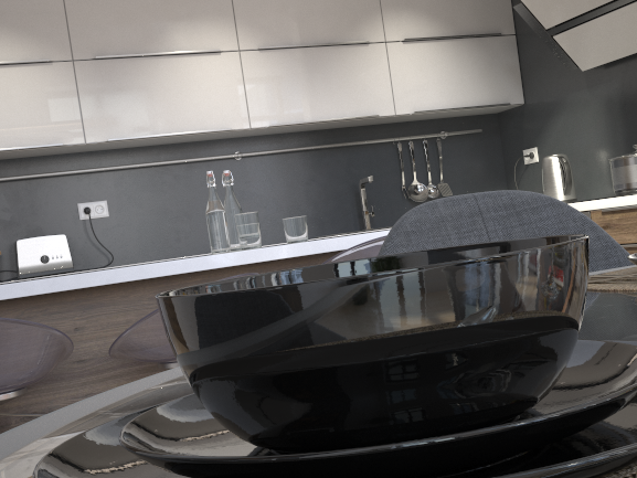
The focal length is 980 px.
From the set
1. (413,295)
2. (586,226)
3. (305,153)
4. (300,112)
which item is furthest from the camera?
(305,153)

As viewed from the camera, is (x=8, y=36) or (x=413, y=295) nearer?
(x=413, y=295)

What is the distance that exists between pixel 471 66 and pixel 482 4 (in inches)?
14.3

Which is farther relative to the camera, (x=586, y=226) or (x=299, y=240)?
(x=299, y=240)

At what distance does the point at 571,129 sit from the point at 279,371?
5161mm

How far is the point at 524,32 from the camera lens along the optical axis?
554 centimetres

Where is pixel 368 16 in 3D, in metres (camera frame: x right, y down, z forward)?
(0.27, -1.20, 5.32)

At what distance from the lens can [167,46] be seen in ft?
16.2

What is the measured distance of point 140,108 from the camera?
4887 mm

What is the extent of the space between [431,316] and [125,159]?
5.00 metres

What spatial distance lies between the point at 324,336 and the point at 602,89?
494 cm

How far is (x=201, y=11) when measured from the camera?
5011 mm

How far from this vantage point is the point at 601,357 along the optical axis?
15.4 inches

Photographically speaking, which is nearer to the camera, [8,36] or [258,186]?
[8,36]

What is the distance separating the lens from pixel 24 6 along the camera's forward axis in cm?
473

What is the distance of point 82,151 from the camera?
200 inches

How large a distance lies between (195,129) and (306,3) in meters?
0.91

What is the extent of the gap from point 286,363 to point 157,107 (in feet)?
15.5

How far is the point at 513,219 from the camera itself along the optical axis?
1.44 metres

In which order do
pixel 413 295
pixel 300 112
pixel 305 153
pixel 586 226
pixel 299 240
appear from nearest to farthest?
pixel 413 295 < pixel 586 226 < pixel 299 240 < pixel 300 112 < pixel 305 153

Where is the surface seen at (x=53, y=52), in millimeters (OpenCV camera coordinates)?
(-1249, -880, 4761)

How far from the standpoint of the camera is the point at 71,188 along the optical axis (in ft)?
16.6

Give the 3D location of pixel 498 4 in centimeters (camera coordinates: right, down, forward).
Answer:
(103, -134, 560)
